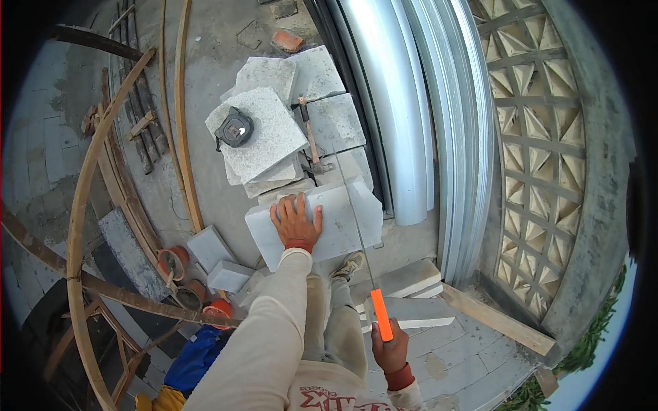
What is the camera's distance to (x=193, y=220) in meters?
1.157

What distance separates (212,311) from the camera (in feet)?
4.722

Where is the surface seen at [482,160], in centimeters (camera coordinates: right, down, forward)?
(77.6, -24.9, 78.0)

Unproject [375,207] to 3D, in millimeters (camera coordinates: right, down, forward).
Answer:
(145, -10, 563)

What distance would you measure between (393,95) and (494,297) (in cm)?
170.4

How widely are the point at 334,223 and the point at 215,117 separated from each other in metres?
0.431

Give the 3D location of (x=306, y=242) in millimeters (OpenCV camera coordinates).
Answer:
(-40, 81, 542)

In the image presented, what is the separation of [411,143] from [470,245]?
85.1cm

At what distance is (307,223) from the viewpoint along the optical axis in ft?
1.753

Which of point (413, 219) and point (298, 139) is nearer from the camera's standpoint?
point (298, 139)

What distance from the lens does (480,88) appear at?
604 mm

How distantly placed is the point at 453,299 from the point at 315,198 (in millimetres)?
1393

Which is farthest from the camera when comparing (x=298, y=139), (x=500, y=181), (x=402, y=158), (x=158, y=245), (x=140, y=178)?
(x=158, y=245)

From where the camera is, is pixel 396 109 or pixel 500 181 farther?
pixel 500 181

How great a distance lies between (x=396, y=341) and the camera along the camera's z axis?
34.2 cm

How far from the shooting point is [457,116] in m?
0.690

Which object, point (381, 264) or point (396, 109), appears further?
point (381, 264)

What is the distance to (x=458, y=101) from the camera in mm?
653

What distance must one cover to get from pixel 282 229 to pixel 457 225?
985 mm

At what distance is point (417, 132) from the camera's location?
0.731m

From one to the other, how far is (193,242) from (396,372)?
49.85 inches

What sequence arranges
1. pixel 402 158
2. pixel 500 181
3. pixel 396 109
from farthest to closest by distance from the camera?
pixel 500 181
pixel 402 158
pixel 396 109

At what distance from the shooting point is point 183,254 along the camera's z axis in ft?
4.151
